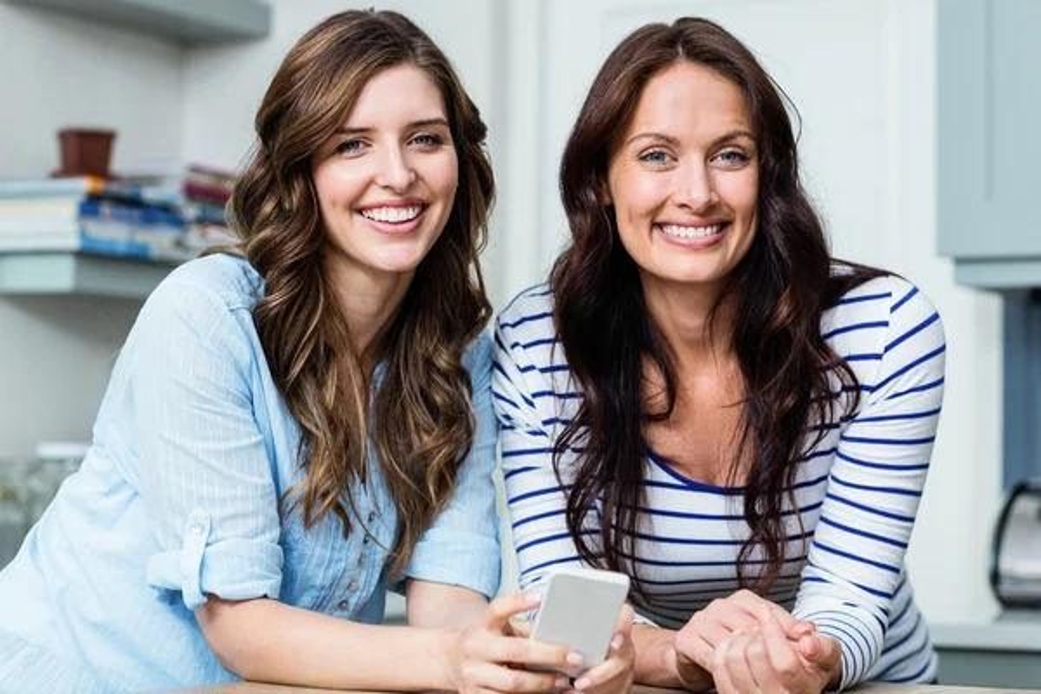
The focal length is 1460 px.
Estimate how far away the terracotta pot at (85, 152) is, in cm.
243.0
